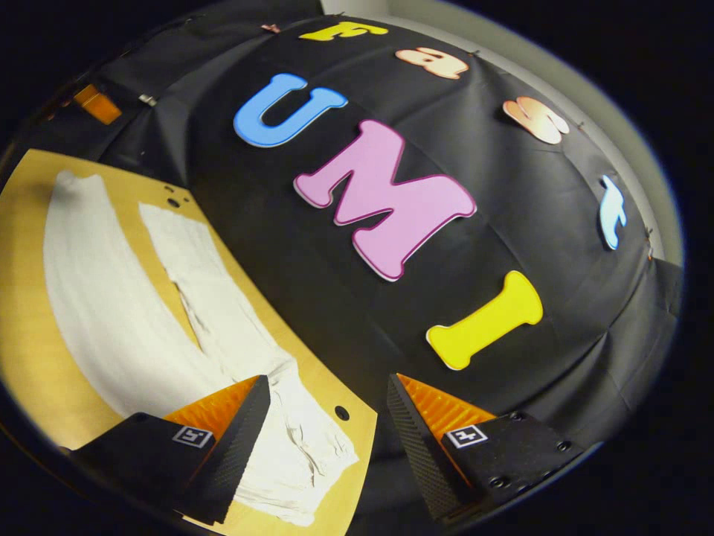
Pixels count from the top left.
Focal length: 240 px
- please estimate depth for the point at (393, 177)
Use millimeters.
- 506 mm
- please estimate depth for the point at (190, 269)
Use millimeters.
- 439 mm
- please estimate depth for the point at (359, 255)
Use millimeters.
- 537 mm
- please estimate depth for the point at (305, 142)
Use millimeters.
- 542 mm
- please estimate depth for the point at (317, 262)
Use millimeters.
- 563 mm
